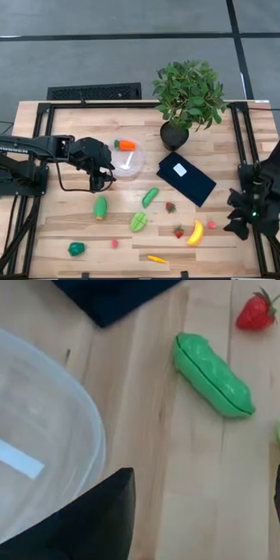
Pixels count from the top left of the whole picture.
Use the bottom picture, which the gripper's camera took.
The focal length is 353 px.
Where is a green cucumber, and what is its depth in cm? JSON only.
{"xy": [213, 374], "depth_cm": 28.6}
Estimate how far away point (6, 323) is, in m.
0.286
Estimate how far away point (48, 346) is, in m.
0.287
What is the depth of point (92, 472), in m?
0.219
